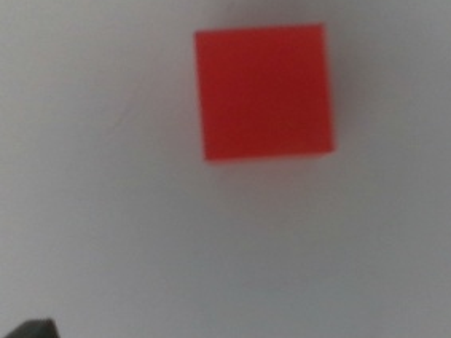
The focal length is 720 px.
From the image, the width of the red cube is estimated at 4.7 cm.
The distance between the lens and the red cube is 26.4 cm.
